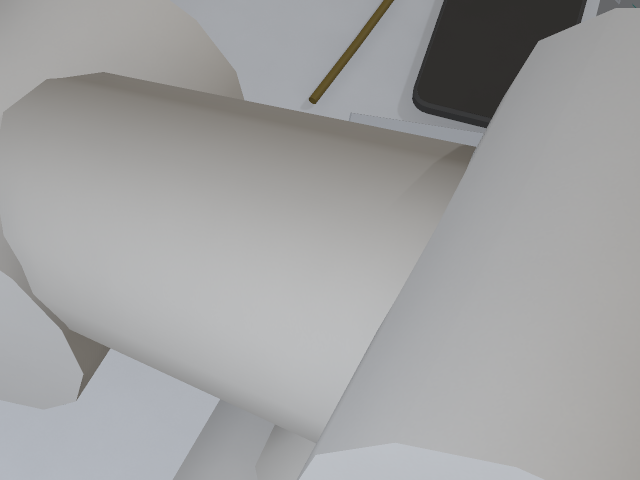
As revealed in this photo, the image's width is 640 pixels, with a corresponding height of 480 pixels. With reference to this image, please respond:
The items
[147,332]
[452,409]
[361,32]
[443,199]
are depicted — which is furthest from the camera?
[361,32]

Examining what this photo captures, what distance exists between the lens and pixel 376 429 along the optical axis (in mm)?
289

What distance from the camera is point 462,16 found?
2.707 feet

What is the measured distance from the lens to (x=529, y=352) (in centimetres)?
28.3

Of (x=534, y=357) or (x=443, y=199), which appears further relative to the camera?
(x=443, y=199)

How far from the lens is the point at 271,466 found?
42.7 centimetres

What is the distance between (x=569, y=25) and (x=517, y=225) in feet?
1.760

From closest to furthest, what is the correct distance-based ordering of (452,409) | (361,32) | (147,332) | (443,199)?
(452,409)
(443,199)
(147,332)
(361,32)

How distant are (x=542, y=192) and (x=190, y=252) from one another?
0.119 m

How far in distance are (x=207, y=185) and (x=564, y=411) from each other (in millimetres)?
156

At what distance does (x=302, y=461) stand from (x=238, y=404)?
0.025 m

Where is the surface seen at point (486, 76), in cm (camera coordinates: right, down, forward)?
(8.6, -8.4, 80.2)

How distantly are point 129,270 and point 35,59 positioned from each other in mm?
118

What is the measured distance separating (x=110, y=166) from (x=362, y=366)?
0.491 ft

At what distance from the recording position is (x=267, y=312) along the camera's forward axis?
374 millimetres

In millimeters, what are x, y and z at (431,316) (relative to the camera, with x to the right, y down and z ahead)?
(22, 15, 304)

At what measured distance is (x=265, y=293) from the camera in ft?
1.230

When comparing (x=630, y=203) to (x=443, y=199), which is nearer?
(x=630, y=203)

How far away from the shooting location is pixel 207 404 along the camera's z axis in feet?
2.300

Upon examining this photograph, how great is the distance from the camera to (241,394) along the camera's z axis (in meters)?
0.404

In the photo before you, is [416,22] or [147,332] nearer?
[147,332]

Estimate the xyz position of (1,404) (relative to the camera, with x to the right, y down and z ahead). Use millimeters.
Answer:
(-143, 74, 698)

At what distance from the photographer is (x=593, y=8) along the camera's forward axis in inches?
33.14
